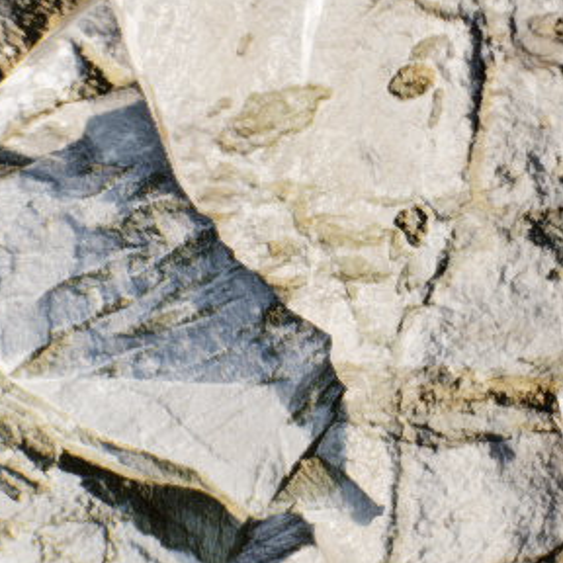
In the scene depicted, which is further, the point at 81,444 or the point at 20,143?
the point at 20,143

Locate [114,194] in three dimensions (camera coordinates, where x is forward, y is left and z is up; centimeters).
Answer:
(764, 183, 104)

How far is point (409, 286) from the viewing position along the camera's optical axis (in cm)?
679

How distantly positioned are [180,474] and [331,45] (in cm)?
513

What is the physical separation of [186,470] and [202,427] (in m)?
0.81

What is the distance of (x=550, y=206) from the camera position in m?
6.35

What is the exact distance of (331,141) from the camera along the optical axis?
6685 millimetres

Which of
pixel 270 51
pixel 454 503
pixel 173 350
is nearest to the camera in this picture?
pixel 270 51

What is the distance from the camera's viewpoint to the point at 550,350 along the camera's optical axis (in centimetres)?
694

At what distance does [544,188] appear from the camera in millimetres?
6278

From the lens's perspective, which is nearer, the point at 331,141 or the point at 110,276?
the point at 331,141

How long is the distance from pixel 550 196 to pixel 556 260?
2.47 ft

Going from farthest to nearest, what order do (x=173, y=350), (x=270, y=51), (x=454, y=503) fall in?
(x=454, y=503) → (x=173, y=350) → (x=270, y=51)

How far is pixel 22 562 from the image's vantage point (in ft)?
26.5

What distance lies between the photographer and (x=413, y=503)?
25.5ft

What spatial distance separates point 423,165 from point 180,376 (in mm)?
3387

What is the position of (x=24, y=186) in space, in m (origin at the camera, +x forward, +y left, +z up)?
(7.66, 2.77, 1.11)

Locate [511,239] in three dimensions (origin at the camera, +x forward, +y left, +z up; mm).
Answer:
(6506, -2531, 463)

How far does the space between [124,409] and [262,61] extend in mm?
3961

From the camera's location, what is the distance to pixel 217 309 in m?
7.36

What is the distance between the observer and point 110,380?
7.02 meters

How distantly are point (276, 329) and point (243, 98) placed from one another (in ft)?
8.58

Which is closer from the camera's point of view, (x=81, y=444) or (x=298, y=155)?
(x=298, y=155)
